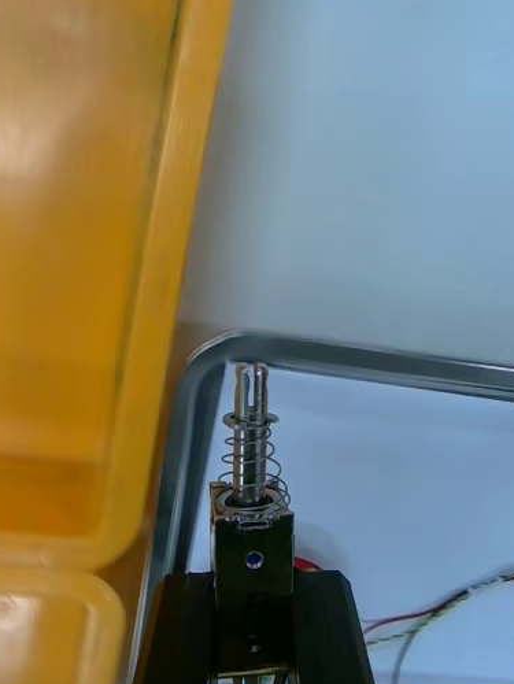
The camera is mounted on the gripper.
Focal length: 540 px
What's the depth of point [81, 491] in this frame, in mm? Approx. 268 mm
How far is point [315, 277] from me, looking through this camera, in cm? Approx. 29.3 cm
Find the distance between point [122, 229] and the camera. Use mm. Approx. 269 mm
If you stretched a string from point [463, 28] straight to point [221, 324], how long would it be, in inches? Approx. 7.9 in
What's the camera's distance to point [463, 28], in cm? Approx. 27.7 cm
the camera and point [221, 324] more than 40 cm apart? No
